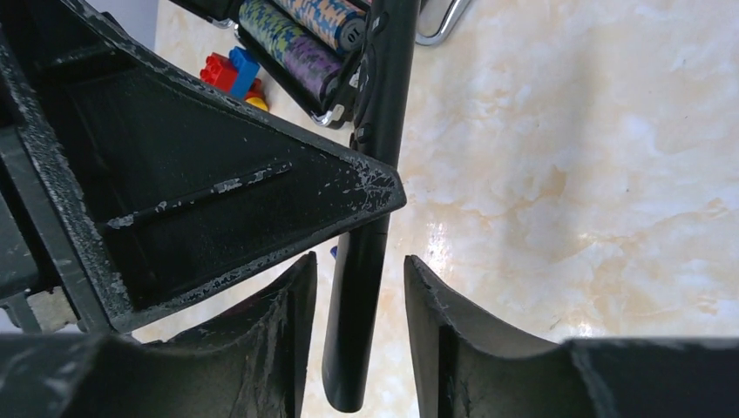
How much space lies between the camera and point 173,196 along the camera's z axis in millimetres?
96

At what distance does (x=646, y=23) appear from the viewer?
0.700 feet

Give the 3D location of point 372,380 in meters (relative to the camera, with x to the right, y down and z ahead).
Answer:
(0.002, 0.145, 0.321)

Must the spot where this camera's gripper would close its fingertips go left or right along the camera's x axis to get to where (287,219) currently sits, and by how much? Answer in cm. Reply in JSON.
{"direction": "left", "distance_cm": 1.9}

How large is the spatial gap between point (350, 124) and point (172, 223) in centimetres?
27.2

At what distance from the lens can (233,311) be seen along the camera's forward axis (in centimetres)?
9.1

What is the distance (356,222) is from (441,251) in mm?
188

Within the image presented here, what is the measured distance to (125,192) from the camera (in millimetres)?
93

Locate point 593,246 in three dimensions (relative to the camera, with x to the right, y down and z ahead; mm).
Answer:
(134, 21, 223)

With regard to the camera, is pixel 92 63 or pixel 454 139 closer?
pixel 92 63

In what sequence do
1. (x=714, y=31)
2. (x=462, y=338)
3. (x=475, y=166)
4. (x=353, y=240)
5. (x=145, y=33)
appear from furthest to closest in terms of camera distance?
1. (x=145, y=33)
2. (x=475, y=166)
3. (x=714, y=31)
4. (x=353, y=240)
5. (x=462, y=338)

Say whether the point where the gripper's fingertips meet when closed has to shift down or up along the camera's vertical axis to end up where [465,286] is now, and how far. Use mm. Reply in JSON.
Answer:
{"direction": "down", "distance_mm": 34}

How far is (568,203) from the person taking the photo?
0.234m

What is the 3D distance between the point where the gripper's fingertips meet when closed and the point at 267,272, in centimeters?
29.9

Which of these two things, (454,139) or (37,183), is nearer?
(37,183)

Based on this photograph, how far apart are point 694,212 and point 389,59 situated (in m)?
0.188

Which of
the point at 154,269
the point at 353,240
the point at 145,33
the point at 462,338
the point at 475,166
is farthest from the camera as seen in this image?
the point at 145,33

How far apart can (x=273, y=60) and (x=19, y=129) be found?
343mm

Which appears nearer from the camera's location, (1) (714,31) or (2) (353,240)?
(2) (353,240)

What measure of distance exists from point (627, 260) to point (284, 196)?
204 mm

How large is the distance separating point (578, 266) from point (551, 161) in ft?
0.223

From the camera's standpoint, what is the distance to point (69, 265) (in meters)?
0.079

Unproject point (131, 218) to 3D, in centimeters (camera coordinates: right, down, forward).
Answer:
(-5.7, 0.2, 8.9)

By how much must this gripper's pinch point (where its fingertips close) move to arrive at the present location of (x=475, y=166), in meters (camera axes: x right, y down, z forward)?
(0.081, -0.053, 0.125)

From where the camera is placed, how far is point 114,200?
9.1 cm

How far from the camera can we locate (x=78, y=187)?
79 millimetres

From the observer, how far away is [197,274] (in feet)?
0.318
